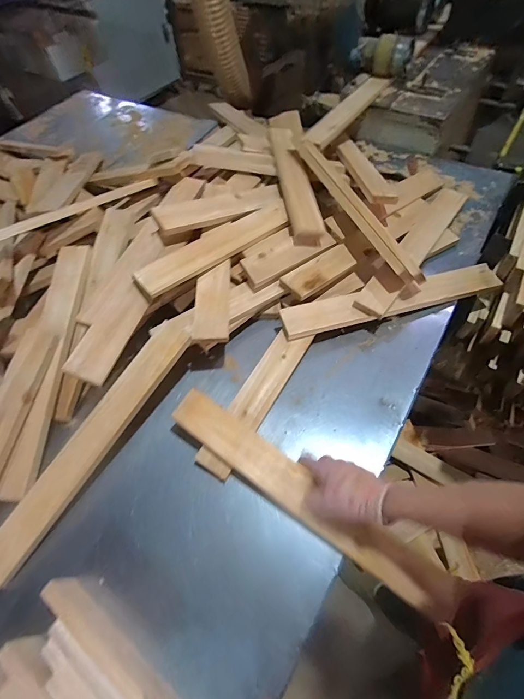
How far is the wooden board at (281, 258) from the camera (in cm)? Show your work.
Edges: (247, 281), (330, 234)
True span ≈ 21.9 cm
Span in the image = √((330 - 247)² + (281 - 234)²) = 95 px
Focal length ≈ 350 px
Distance from the camera = focal length · true span / span in the image = 350 · 21.9 / 95 = 80.7 cm
